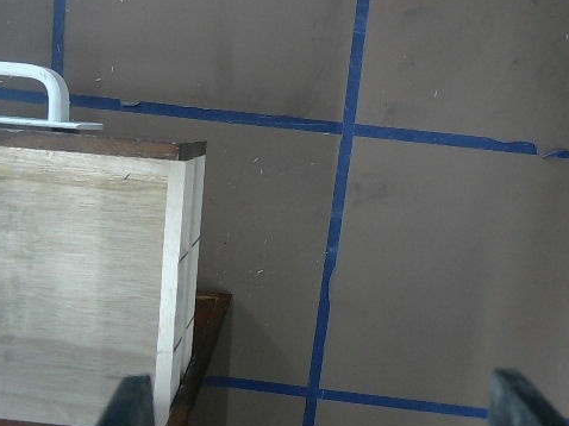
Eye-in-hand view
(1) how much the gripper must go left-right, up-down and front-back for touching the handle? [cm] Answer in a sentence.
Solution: Go 13.5 centimeters to the left, 9.7 centimeters up and 15.4 centimeters forward.
